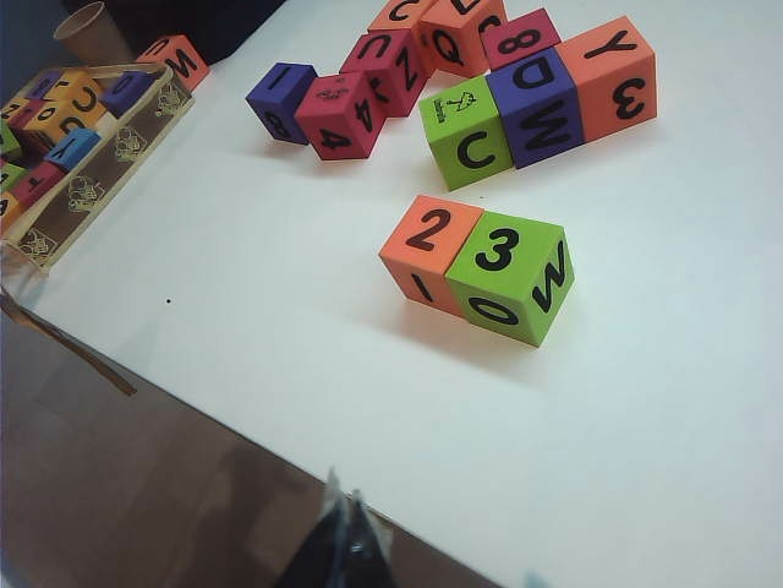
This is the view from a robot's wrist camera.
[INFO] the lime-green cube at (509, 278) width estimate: 65 mm
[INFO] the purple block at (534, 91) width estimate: 49 mm
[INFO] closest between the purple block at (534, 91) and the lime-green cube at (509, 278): The lime-green cube
